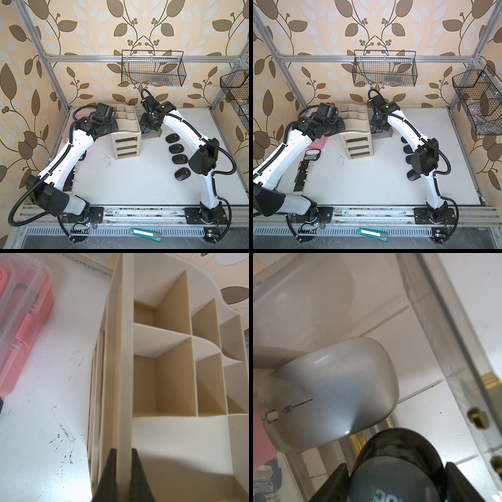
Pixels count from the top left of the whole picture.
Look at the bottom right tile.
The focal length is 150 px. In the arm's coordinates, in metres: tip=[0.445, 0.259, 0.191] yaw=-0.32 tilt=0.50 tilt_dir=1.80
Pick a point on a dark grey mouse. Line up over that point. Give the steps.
Dark grey mouse: at (397, 500)
Spot straight below the gripper: (394, 473)
Gap right in the picture ≈ 0.007 m
Gap up in the picture ≈ -0.002 m
Picture right, in the arm's axes = (cos(yaw), sin(yaw)) = (cos(-0.32), sin(-0.32)) = (0.949, -0.315)
Picture up, in the arm's axes = (-sin(yaw), cos(yaw)) = (0.315, 0.949)
Move = gap right * picture right + gap up * picture up = 0.007 * (0.949, -0.315) + (-0.002) * (0.315, 0.949) = (0.006, -0.004) m
Goal = tip + move = (0.445, 0.259) + (0.006, -0.004) = (0.451, 0.255) m
Distance to move = sqrt(0.006^2 + (-0.004)^2) = 0.007 m
Lined up already (within 0.02 m)? 0.007 < 0.02, so yes
